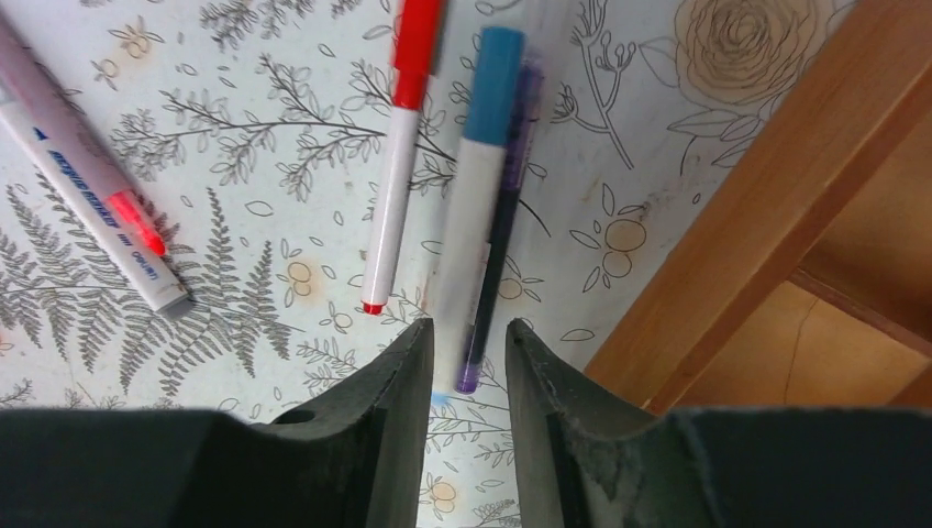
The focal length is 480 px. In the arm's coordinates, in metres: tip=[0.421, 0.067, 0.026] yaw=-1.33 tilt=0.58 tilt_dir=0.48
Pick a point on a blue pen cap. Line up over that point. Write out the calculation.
Blue pen cap: at (502, 39)
Spot straight below the gripper: (475, 310)
Offset right in the picture ≈ 0.009 m
Offset up in the picture ≈ 0.084 m
Picture right, in the arm's axes = (cos(yaw), sin(yaw)) = (cos(-1.33), sin(-1.33)) = (0.238, -0.971)
Picture up, in the arm's axes = (-sin(yaw), cos(yaw)) = (0.971, 0.238)
Move = offset right · picture right + offset up · picture up = 0.009 · (0.238, -0.971) + 0.084 · (0.971, 0.238) = (0.084, 0.011) m
New position = tip + move = (0.421, 0.067) + (0.084, 0.011) = (0.505, 0.078) m
Distance to move = √(0.084² + 0.011²) = 0.085 m
Lined up to begin with (within 0.02 m)? 0.085 ≥ 0.02, so no
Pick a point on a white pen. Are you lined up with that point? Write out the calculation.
White pen: at (50, 132)
Spot straight below the gripper: (475, 310)
Offset right in the picture ≈ -0.150 m
Offset up in the picture ≈ 0.060 m
Picture right, in the arm's axes = (cos(yaw), sin(yaw)) = (cos(-1.33), sin(-1.33)) = (0.238, -0.971)
Picture up, in the arm's axes = (-sin(yaw), cos(yaw)) = (0.971, 0.238)
Move = offset right · picture right + offset up · picture up = -0.150 · (0.238, -0.971) + 0.060 · (0.971, 0.238) = (0.023, 0.160) m
New position = tip + move = (0.421, 0.067) + (0.023, 0.160) = (0.444, 0.227) m
Distance to move = √(0.023² + 0.160²) = 0.162 m
Lined up (within 0.02 m)? 0.162 ≥ 0.02, so no
